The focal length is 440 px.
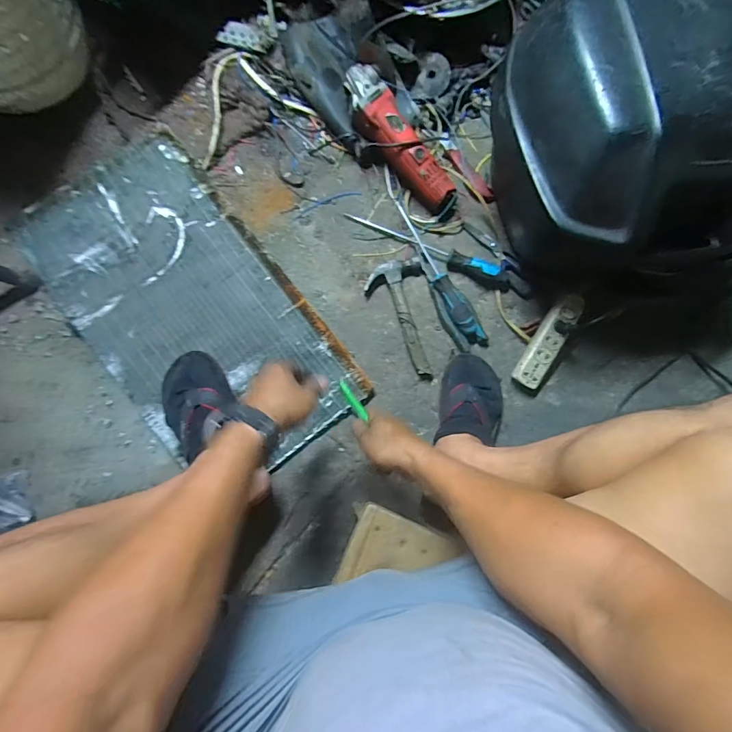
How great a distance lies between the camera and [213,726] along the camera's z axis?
0.339 m

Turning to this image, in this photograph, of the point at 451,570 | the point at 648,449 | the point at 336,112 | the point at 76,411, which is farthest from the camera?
the point at 336,112

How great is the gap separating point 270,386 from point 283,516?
334 millimetres

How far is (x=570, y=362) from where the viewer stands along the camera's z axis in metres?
0.803

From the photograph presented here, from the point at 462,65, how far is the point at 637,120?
45.3cm

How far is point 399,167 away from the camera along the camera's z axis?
0.798 m

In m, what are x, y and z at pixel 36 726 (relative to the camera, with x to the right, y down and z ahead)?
(-0.164, 0.180, 0.218)

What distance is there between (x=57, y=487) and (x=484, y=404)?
702 mm

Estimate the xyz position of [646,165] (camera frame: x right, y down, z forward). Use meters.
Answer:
(0.342, -0.245, 0.534)

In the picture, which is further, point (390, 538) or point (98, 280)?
point (98, 280)

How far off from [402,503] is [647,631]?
0.463 metres

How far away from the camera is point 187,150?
79.3 centimetres

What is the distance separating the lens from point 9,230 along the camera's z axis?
77.2 cm

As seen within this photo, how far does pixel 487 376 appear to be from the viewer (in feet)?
2.456

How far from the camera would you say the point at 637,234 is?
58.5cm

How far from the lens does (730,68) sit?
51.9 cm

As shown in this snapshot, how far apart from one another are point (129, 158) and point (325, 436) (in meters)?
0.608

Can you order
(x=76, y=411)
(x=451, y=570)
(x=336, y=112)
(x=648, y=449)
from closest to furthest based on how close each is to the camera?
(x=648, y=449), (x=451, y=570), (x=76, y=411), (x=336, y=112)

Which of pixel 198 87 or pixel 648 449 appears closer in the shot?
pixel 648 449

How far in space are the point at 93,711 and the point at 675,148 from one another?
734mm

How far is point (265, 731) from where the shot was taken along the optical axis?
341mm

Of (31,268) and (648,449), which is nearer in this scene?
(648,449)

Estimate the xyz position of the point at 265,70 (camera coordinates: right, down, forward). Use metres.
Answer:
(-0.188, -0.554, 0.820)
